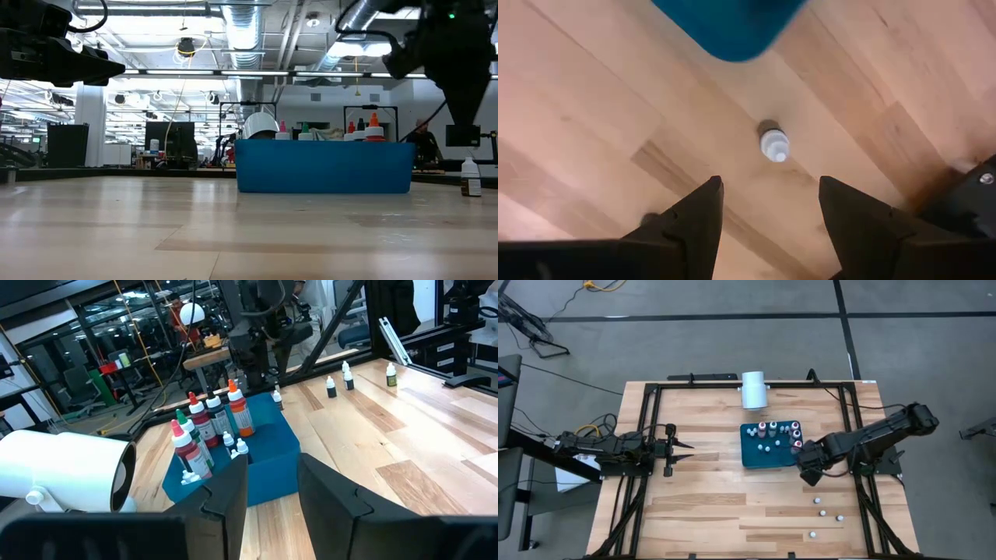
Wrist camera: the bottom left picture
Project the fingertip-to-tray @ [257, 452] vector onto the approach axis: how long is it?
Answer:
32.1 centimetres
